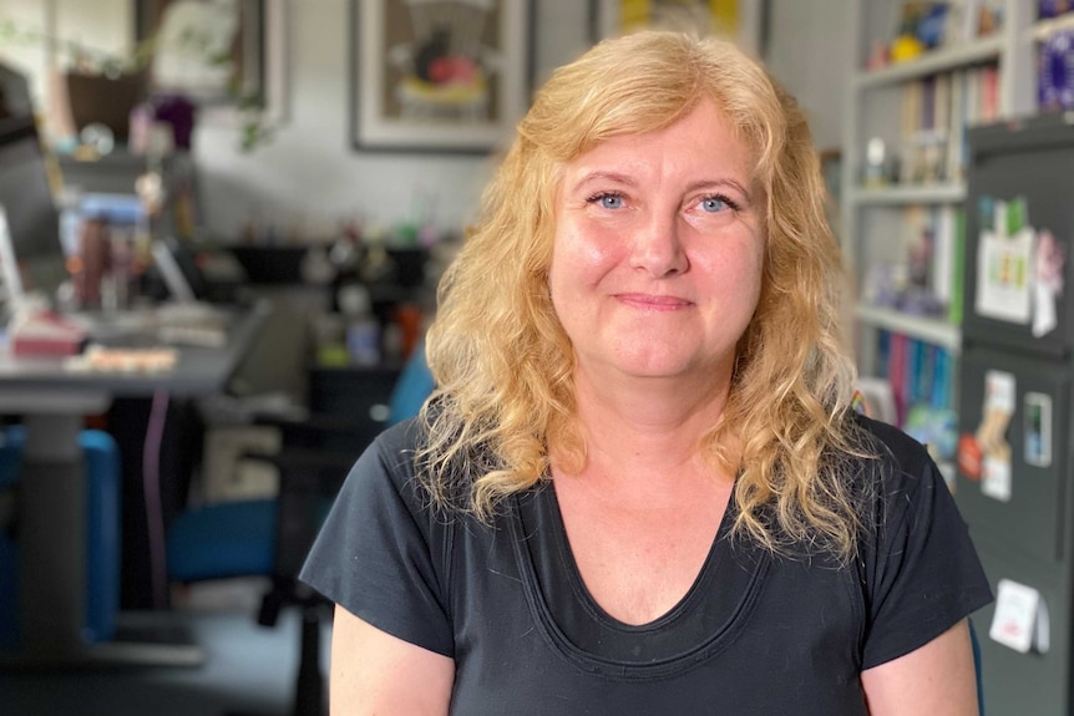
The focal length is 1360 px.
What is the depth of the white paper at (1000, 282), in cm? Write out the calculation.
Opposite edges: (1026, 227), (1022, 324)
Actual size ≈ 18.8 cm
Size in pixels = √((1026 - 1022)² + (324 - 227)²) = 97 px
Depth = focal length × actual size / size in pixels = 1360 × 18.8 / 97 = 263.6 cm
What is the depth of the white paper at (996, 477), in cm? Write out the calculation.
Opposite edges: (1004, 454), (1003, 502)
Actual size ≈ 9.2 cm
Size in pixels = √((1004 - 1003)² + (502 - 454)²) = 48 px
Depth = focal length × actual size / size in pixels = 1360 × 9.2 / 48 = 260.7 cm
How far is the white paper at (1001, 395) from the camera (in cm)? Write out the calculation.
Opposite edges: (999, 370), (999, 410)
Actual size ≈ 7.7 cm
Size in pixels = 410 - 370 = 40 px
Depth = focal length × actual size / size in pixels = 1360 × 7.7 / 40 = 261.8 cm
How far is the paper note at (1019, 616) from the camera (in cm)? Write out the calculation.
Opposite edges: (1019, 583), (1019, 653)
Actual size ≈ 12.8 cm
Size in pixels = 653 - 583 = 70 px
Depth = focal length × actual size / size in pixels = 1360 × 12.8 / 70 = 248.7 cm
